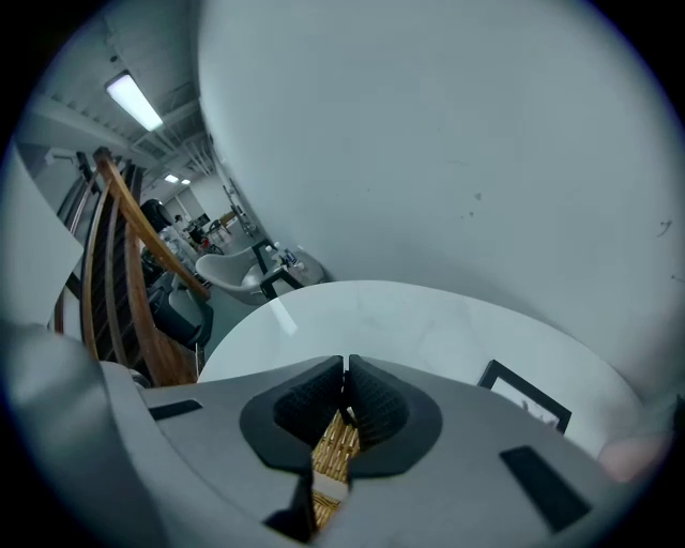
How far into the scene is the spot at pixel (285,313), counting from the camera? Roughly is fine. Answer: Depth: 33 cm.
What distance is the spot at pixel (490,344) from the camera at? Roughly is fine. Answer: Roughly 18 cm from the viewpoint.
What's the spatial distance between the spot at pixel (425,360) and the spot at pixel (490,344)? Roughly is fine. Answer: Somewhere around 10 cm.
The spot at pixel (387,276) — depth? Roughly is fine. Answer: About 49 cm from the camera.
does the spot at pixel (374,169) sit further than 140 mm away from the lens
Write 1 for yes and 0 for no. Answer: 1
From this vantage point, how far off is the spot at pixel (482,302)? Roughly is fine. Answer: Depth: 23 cm.
